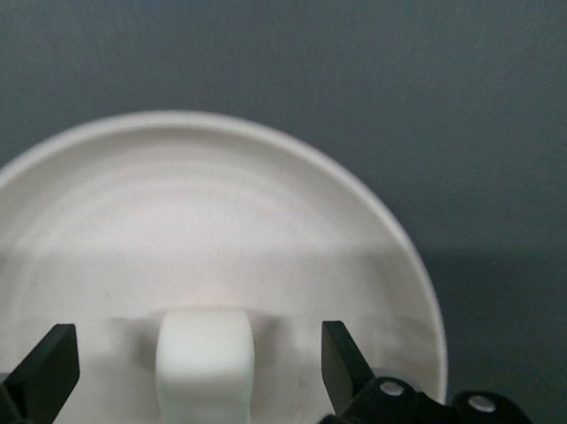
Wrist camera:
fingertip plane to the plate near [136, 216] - 1.0 centimetres
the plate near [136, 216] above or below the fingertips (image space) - Above
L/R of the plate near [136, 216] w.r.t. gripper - Left
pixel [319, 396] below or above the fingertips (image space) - Below
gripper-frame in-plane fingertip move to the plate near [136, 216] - Left by 2.7 centimetres, then up by 5.1 centimetres
